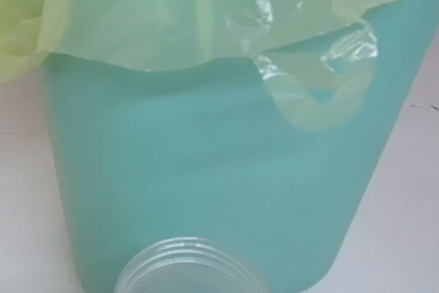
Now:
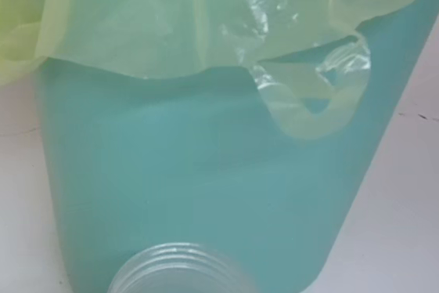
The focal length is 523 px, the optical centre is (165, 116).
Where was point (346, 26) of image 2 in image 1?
[352, 13]
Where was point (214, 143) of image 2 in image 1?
[220, 136]
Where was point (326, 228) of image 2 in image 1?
[337, 221]
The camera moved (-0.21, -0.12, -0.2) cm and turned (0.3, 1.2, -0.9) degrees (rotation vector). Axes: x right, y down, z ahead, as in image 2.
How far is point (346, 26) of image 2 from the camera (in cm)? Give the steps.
In image 1: (352, 13)
Lens distortion: small, but non-square pixels can throw off triangulation
Depth: about 15.8 cm
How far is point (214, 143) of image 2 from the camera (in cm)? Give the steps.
In image 1: (220, 136)
Lens distortion: small
With the camera's turn undone = (220, 136) rotated by (-0.3, -1.2, 0.9) degrees = (209, 139)
Disparity in x = 209 - 214 = -5 px, too small to triangulate
Depth: about 22.6 cm
